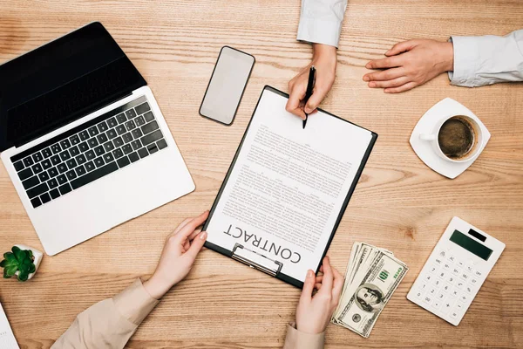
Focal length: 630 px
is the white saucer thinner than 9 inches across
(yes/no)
Yes.
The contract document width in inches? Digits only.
8.6
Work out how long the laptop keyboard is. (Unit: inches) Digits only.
10.4
